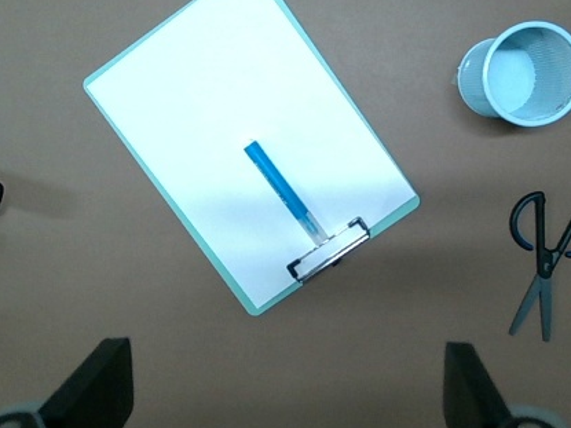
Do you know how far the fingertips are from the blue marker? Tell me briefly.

The blue marker sits 388 mm from the gripper's fingertips.

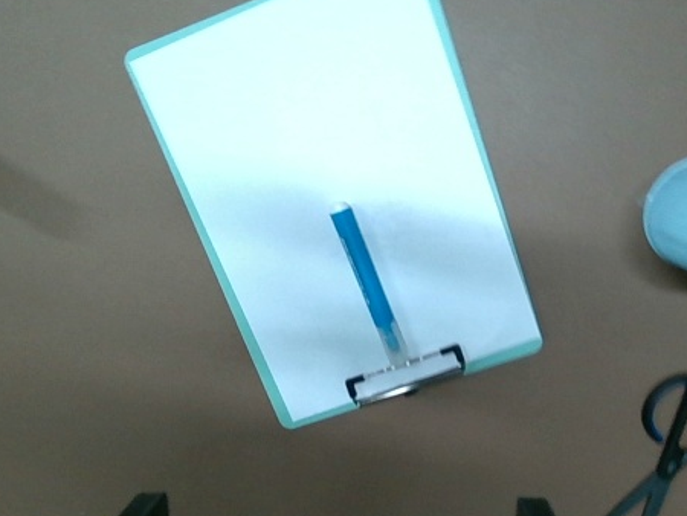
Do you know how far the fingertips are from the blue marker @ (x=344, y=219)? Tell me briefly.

The blue marker sits 291 mm from the gripper's fingertips.

